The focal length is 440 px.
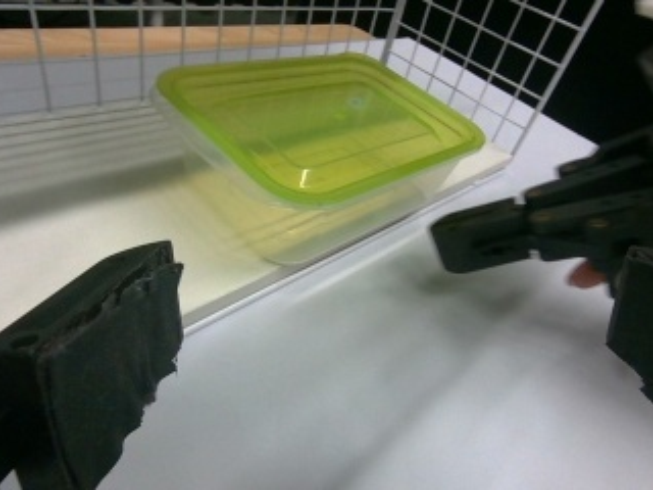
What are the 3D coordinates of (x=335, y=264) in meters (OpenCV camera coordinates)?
(0.005, 0.010, 0.237)

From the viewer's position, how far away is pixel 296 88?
26.2cm

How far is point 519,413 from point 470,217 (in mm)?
91

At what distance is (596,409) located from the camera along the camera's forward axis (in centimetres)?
20.5

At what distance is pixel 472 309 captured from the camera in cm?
23.6

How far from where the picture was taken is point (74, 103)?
0.855ft

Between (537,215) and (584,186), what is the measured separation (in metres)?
0.026

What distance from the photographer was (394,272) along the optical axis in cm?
24.4

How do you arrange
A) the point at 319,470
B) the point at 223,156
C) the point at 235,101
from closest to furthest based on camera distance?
the point at 319,470
the point at 223,156
the point at 235,101

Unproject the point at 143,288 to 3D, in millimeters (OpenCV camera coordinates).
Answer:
(-29, 7, 74)

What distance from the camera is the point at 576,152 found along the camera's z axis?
434mm

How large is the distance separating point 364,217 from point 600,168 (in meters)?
0.116

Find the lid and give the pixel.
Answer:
(313, 117)

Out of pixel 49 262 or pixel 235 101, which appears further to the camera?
pixel 235 101

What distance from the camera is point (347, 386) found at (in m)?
0.185

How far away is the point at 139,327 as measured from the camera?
73mm

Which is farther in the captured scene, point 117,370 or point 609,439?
point 609,439

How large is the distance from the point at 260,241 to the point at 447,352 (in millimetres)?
105
